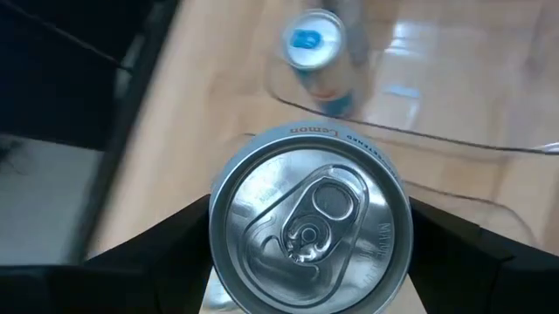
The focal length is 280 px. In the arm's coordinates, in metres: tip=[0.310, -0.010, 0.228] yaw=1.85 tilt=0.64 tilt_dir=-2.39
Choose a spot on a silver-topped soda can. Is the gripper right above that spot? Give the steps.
Silver-topped soda can: pixel (311, 231)
Where the gripper would land: (308, 209)
Gap right in the image ≈ 0.006 m
Gap up in the image ≈ -0.008 m
Image right, in the arm's axes = (cos(yaw), sin(yaw)) = (cos(1.85), sin(1.85)) = (-0.276, 0.961)
Image up, in the arm's axes = (-sin(yaw), cos(yaw)) = (-0.961, -0.276)
Move = gap right · image right + gap up · image up = 0.006 · (-0.276, 0.961) + (-0.008) · (-0.961, -0.276) = (0.006, 0.008) m
Goal = tip + move = (0.310, -0.010) + (0.006, 0.008) = (0.316, -0.002) m
Length of the move = √(0.006² + 0.008²) = 0.010 m
Lined up (within 0.02 m)? 0.010 < 0.02, so yes
